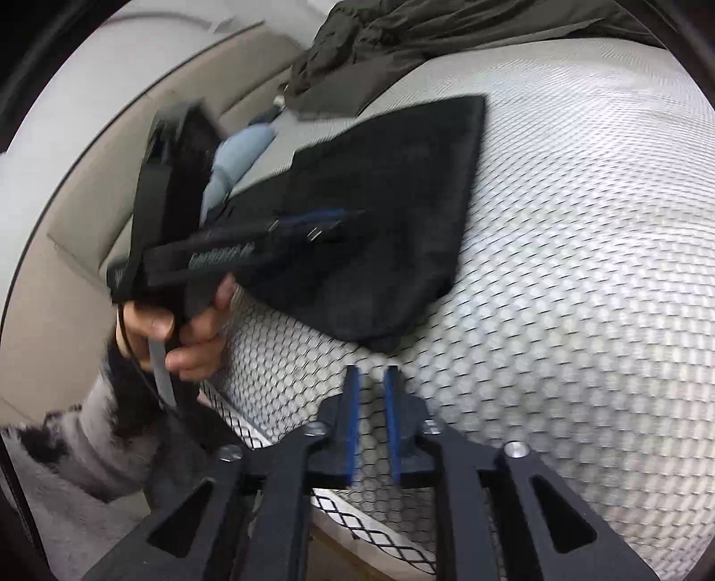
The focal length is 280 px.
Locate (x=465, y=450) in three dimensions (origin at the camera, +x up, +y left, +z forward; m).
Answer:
(-0.043, -0.030, 0.069)

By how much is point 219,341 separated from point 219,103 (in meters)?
1.810

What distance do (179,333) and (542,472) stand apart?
211 mm

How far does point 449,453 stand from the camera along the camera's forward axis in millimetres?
67

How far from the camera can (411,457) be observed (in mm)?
74

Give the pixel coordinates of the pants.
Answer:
(393, 196)

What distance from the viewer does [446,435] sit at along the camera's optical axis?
7.6 cm

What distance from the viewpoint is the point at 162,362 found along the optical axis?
16.0 centimetres

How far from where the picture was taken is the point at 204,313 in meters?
0.164

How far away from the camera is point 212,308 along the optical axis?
0.168m

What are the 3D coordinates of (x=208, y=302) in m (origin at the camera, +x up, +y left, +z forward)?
(0.001, 0.105, 0.164)

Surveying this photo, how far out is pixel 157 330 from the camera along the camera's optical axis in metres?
0.138

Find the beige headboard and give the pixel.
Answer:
(103, 188)

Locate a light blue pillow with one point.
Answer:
[236, 156]

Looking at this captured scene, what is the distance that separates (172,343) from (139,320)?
1.27 inches

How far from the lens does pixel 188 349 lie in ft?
0.539
